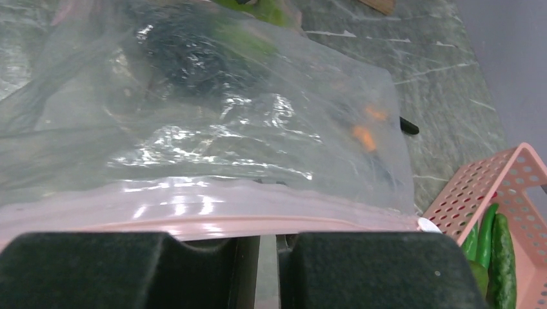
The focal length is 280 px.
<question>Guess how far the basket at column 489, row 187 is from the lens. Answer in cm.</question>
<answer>30</answer>
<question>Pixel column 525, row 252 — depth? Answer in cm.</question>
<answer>41</answer>
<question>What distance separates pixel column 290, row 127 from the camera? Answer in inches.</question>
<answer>12</answer>
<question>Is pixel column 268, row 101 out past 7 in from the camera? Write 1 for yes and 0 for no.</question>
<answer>1</answer>
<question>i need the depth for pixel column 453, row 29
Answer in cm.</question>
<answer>50</answer>
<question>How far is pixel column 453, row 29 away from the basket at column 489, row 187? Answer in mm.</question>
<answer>344</answer>
